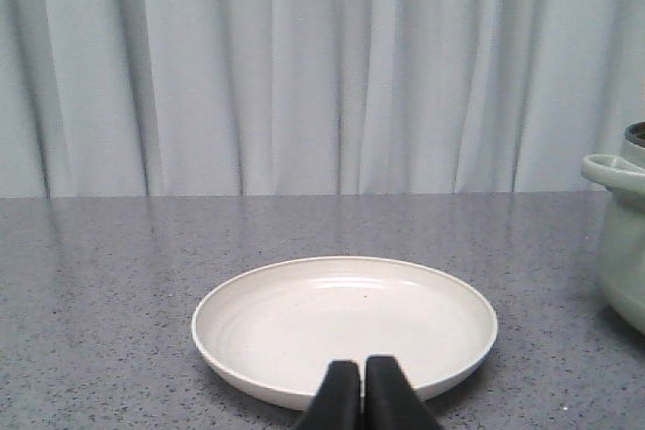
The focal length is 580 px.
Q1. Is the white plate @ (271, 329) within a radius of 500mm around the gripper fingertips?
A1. yes

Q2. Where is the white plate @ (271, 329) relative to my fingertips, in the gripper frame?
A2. left 57mm, down 123mm, forward 248mm

